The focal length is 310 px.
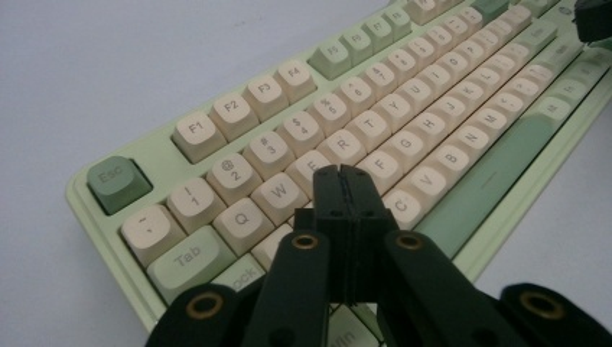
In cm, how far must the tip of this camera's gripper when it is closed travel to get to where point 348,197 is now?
3.0

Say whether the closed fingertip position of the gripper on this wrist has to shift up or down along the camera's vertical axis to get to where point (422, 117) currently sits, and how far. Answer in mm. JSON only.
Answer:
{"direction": "up", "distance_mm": 36}

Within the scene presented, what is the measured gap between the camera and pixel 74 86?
0.203 metres

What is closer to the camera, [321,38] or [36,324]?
[36,324]

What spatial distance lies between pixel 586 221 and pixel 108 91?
0.943ft

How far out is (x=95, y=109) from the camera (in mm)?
192

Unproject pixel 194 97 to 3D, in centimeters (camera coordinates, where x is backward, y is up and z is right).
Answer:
(-20.1, 4.9, -7.2)

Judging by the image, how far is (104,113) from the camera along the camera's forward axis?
0.191 meters

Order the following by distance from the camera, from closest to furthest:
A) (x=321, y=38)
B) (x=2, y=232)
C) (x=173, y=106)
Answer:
(x=2, y=232), (x=173, y=106), (x=321, y=38)

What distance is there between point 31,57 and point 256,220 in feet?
0.724

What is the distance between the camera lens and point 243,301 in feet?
0.199

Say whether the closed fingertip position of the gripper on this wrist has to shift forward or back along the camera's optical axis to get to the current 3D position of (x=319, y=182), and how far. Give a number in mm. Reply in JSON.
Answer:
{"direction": "back", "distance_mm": 24}

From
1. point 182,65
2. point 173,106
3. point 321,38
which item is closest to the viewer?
point 173,106

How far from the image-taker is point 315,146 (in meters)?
0.147

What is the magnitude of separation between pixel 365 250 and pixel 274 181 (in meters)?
0.064

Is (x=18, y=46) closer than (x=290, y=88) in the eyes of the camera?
No

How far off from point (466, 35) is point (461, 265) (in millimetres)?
153

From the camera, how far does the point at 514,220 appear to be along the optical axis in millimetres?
137

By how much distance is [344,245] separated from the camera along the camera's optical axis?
0.077 metres

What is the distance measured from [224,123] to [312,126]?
4.0 centimetres

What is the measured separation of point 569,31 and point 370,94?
176 millimetres

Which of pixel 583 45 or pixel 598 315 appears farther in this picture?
pixel 583 45

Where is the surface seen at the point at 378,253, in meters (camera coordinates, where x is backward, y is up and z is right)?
(-0.072, -0.018, 0.017)

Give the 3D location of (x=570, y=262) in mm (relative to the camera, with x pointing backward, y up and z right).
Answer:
(-149, -42, 127)

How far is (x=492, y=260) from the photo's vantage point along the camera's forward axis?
148 millimetres

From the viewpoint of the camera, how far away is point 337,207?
7.9 cm

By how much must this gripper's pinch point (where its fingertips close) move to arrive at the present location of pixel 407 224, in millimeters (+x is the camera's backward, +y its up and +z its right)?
(-13, -13, 31)
